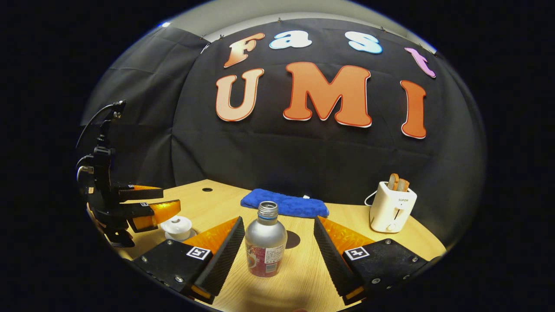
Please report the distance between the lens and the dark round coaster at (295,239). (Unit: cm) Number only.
29.8
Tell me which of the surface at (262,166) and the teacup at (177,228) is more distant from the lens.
surface at (262,166)
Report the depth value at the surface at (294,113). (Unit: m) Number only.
0.488
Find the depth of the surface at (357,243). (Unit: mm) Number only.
78
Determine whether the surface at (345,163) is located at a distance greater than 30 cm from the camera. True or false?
true
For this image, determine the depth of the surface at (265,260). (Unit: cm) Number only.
14.4
